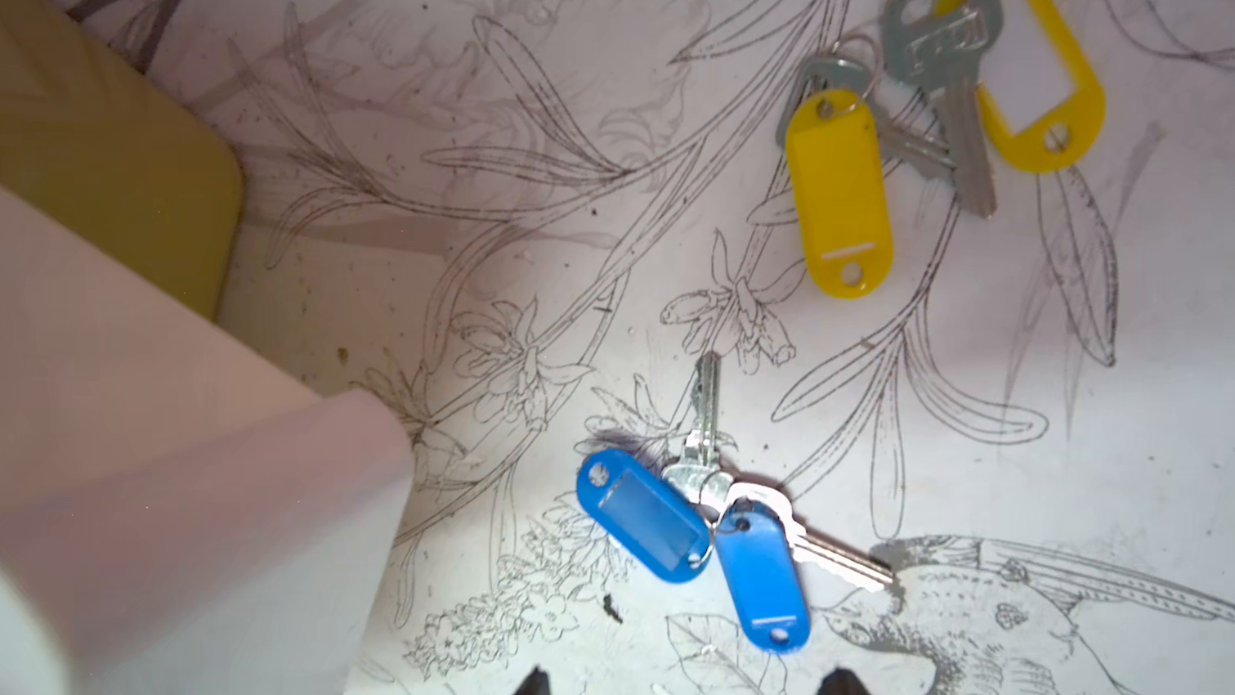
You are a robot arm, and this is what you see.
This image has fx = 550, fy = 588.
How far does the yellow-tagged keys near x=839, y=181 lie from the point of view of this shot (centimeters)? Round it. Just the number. 14
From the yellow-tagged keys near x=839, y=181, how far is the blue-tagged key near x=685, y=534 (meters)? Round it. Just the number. 0.11
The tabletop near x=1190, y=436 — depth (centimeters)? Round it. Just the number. 13
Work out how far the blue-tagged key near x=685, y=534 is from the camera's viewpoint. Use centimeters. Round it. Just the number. 17
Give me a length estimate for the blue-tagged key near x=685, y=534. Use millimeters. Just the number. 49
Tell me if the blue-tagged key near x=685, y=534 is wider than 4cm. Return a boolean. false
